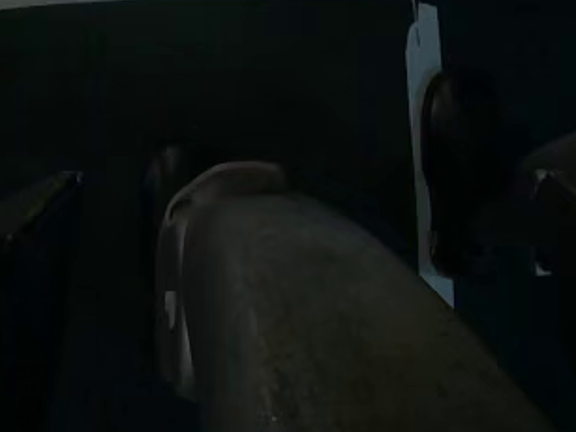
The spot at pixel [554, 47] appears at a camera distance of 27.6 inches.
The segment joining the spot at pixel [295, 397] and the spot at pixel [546, 115] has a length of 25.0 inches.
The distance separating the spot at pixel [409, 188] and the spot at pixel [301, 361] is roughly 22.2 inches.
The distance of the spot at pixel [402, 46] from the spot at pixel [554, 47] is about 5.8 inches.
The spot at pixel [333, 348] appears at a camera distance of 5.8 inches.
The camera is separated from the spot at pixel [295, 397] by 5.4 inches.
Seen from the camera, of the spot at pixel [301, 361] and the spot at pixel [546, 115] the further one is the spot at pixel [546, 115].
The z-distance from the camera to the spot at pixel [409, 188] is 27.4 inches.
